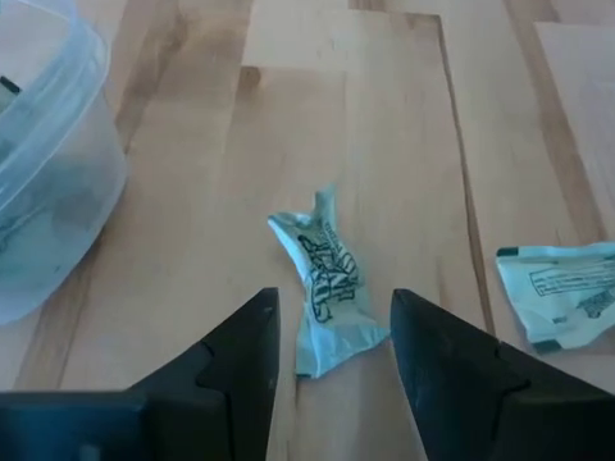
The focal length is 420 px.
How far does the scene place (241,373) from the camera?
0.064m

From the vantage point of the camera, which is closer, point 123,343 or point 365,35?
point 123,343

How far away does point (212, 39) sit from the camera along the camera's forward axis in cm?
17.9

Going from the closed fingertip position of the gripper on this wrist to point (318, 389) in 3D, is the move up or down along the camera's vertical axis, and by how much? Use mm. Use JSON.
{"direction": "down", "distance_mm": 22}

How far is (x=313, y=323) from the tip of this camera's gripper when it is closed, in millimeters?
8

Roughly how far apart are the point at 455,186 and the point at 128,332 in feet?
0.377

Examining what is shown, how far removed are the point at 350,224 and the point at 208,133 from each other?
0.206ft

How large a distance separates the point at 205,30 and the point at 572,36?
0.545 ft

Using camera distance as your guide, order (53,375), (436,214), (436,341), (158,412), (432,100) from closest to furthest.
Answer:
(158,412)
(436,341)
(53,375)
(436,214)
(432,100)

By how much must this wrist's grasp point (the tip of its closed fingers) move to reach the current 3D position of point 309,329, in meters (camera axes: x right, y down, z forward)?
(-0.008, 0.006, 0.001)

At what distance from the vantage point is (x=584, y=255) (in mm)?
127

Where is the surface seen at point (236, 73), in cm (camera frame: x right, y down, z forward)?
(-2.9, -6.4, 16.9)

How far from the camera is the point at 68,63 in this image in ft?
0.297

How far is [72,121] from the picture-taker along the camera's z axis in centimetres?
8.9

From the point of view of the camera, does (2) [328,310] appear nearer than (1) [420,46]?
Yes

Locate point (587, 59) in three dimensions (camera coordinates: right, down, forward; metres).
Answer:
(0.123, -0.075, 0.183)

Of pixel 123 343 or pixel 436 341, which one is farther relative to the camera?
pixel 123 343

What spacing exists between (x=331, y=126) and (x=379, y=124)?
1.9 centimetres

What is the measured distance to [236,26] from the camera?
18.4 cm

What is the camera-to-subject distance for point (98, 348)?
0.367ft

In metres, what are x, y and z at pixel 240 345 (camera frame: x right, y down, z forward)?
(-0.012, 0.020, 0.072)

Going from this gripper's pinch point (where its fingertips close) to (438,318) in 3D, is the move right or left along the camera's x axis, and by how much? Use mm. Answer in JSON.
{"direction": "right", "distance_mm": 19}

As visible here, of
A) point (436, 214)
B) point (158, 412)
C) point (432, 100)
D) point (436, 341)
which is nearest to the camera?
point (158, 412)

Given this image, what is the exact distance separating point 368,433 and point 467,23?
0.181 m

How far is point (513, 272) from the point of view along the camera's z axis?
0.125m

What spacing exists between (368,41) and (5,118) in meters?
0.146

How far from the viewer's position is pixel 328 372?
0.112 metres
